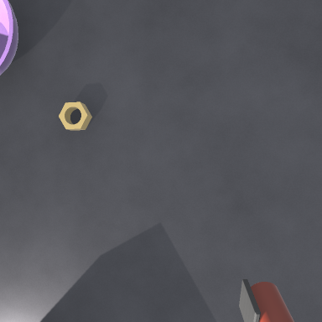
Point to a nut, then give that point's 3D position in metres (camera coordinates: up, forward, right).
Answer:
[68,113], at (0.036, 0.236, -0.068)

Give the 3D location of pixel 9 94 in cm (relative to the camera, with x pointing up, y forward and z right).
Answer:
(5.2, 24.8, -11.9)

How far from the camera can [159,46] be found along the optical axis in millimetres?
233

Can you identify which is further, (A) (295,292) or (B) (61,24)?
(B) (61,24)

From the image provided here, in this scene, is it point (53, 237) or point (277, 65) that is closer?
point (277, 65)

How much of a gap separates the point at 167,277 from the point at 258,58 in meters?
0.17

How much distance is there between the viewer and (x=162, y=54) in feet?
0.76

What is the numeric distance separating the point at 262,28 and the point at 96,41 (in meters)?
0.12

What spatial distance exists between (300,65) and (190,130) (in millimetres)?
83

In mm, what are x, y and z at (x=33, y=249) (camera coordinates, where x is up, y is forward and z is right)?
(-68, 246, -99)

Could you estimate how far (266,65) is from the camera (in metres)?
0.22

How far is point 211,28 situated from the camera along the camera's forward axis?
22.8cm

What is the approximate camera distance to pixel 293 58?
221 millimetres

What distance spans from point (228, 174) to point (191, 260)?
0.215ft

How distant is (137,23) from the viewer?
9.24 inches

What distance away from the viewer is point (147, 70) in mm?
234

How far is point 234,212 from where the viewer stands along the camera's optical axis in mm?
226
